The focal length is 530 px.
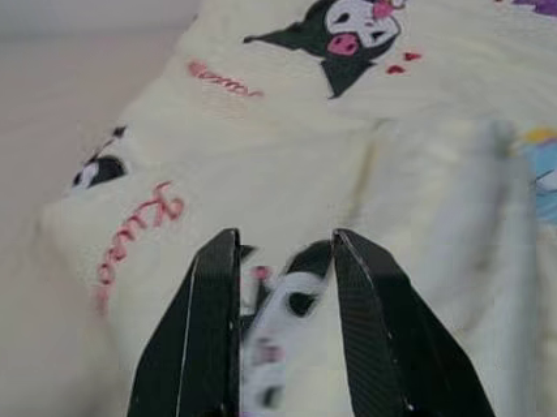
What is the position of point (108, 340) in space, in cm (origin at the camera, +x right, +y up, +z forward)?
(-15.7, -12.2, 49.3)

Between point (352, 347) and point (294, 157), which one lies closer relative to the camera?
point (352, 347)

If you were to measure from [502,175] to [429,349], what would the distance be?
314 millimetres

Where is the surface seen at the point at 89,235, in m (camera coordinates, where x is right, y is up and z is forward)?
(-0.181, -0.025, 0.501)

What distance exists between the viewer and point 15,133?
79.7cm

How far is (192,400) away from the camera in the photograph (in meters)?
0.070

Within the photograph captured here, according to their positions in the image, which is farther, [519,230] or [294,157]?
[294,157]

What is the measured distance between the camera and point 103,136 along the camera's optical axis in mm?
746

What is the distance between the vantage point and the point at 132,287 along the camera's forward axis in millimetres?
440

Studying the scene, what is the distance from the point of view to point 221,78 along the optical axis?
697mm

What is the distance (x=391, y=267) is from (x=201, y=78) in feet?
2.134

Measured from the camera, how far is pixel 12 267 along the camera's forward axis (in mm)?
588

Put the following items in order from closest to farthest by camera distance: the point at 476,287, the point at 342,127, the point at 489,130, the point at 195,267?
the point at 195,267
the point at 476,287
the point at 489,130
the point at 342,127

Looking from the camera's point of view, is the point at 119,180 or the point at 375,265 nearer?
the point at 375,265

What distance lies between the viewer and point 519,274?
0.314 metres

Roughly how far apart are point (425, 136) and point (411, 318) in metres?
0.327

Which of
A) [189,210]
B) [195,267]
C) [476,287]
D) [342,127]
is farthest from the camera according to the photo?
[342,127]

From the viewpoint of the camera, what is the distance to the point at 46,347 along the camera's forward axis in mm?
500

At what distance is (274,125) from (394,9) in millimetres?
254

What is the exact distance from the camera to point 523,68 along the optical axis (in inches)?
22.95

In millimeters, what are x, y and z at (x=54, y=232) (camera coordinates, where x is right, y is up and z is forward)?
(-235, -25, 547)

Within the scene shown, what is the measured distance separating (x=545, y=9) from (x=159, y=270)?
1.771 feet

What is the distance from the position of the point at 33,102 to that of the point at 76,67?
10.6 cm
